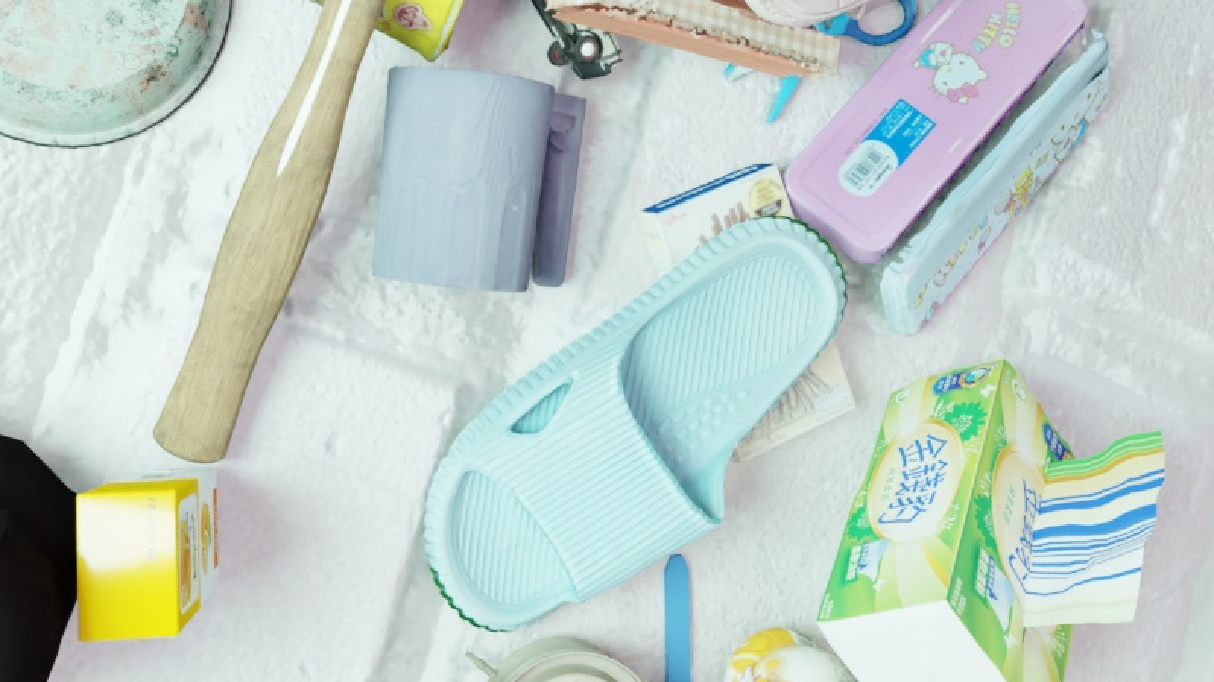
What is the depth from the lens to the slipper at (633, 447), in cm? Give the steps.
Opposite edges: (434, 582), (845, 282)
Real span parallel to the image plane ~ 26.3 cm
Span in pixels = sqrt((845 - 434)**2 + (582 - 282)**2) = 509 px
Focal length ~ 1390 px
Depth = focal length * real span / span in pixels = 1390 * 26.3 / 509 = 71.8 cm
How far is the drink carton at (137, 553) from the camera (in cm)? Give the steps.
Opposite edges: (149, 478), (149, 639)
Real span parallel to the image plane ~ 7.2 cm
Span in pixels = 639 - 478 = 161 px
Depth = focal length * real span / span in pixels = 1390 * 7.2 / 161 = 62.2 cm
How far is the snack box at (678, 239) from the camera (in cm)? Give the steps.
Opposite edges: (704, 184), (805, 433)
Real span parallel to the image plane ~ 15.0 cm
Span in pixels = sqrt((805 - 704)**2 + (433 - 184)**2) = 269 px
Depth = focal length * real span / span in pixels = 1390 * 15.0 / 269 = 77.5 cm
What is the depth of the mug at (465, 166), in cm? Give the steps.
Opposite edges: (478, 72), (478, 291)
Real span parallel to the image plane ~ 11.1 cm
Span in pixels = 291 - 72 = 219 px
Depth = focal length * real span / span in pixels = 1390 * 11.1 / 219 = 70.5 cm
